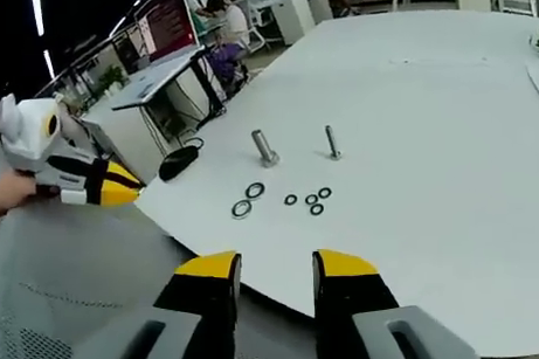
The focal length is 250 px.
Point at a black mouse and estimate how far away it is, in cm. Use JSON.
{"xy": [180, 158], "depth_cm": 55.0}
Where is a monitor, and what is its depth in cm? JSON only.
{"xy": [164, 20], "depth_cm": 72.1}
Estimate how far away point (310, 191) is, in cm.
35.0
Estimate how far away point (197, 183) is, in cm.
47.7
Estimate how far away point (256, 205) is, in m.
0.370
